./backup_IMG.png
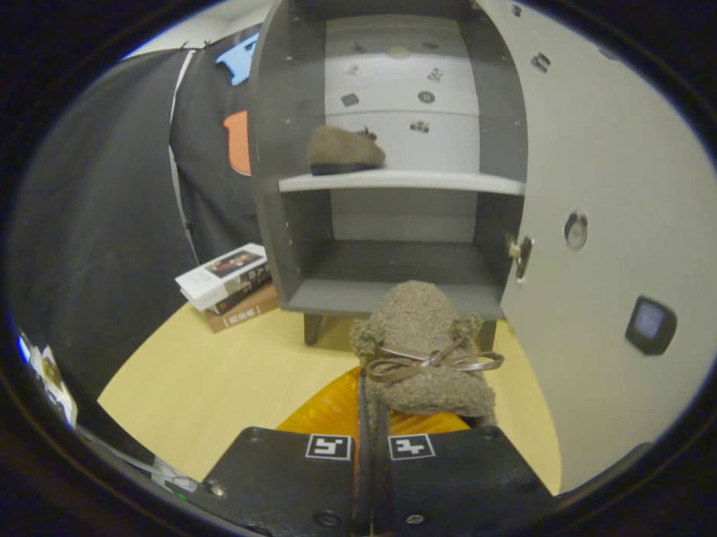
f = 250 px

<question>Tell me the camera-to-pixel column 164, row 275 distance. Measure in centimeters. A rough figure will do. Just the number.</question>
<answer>70</answer>
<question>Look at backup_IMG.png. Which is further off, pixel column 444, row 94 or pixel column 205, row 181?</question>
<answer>pixel column 205, row 181</answer>
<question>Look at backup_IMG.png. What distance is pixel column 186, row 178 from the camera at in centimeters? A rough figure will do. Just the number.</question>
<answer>69</answer>
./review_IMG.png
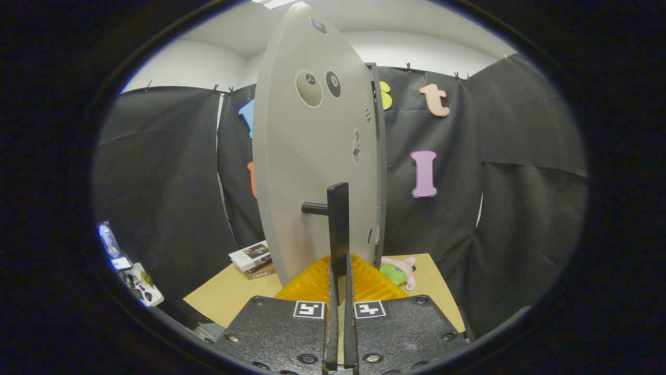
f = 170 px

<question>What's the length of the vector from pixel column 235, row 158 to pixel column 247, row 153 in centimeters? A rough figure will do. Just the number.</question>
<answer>8</answer>
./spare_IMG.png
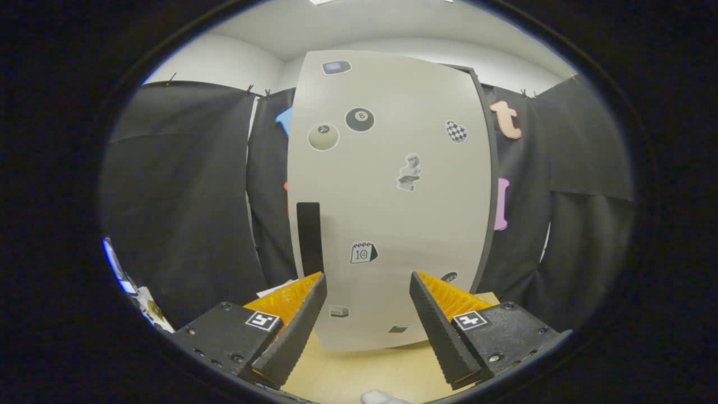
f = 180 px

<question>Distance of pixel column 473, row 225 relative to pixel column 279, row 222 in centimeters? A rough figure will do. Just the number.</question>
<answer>90</answer>
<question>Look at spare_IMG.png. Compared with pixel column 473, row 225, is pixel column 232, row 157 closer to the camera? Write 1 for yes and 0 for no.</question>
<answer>0</answer>
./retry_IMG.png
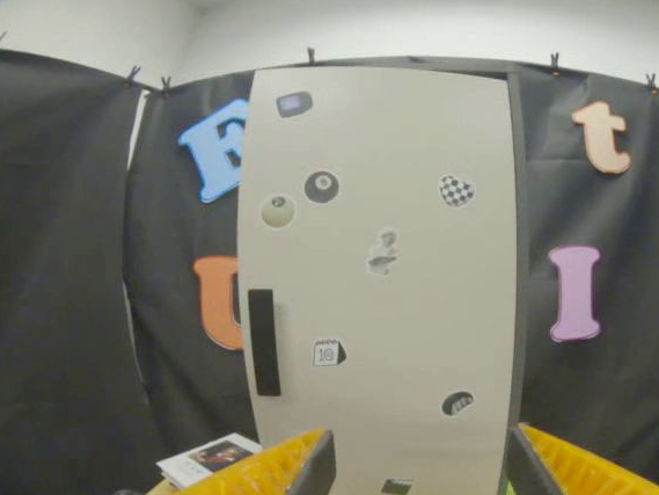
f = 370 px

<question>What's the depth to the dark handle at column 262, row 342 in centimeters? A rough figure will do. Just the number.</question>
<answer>42</answer>
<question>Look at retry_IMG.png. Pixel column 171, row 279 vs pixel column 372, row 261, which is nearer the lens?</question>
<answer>pixel column 372, row 261</answer>
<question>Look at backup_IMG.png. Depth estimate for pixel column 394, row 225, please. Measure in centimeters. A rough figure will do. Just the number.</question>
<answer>58</answer>
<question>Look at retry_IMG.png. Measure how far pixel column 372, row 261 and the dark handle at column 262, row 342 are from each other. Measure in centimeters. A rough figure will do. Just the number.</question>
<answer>17</answer>
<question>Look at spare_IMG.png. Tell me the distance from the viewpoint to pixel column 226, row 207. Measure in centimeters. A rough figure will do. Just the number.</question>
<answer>76</answer>
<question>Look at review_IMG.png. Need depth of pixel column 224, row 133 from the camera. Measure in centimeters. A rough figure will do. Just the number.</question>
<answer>73</answer>
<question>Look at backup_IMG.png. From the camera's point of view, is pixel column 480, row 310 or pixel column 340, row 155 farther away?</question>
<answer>pixel column 480, row 310</answer>
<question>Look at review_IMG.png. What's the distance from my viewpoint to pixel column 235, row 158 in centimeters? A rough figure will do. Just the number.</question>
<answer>74</answer>
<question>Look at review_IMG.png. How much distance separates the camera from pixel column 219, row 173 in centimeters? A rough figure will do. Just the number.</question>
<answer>77</answer>
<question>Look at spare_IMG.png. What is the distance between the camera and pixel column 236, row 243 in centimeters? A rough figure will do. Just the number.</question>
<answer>79</answer>
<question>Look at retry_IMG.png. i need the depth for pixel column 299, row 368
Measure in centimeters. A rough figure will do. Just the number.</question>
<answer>42</answer>
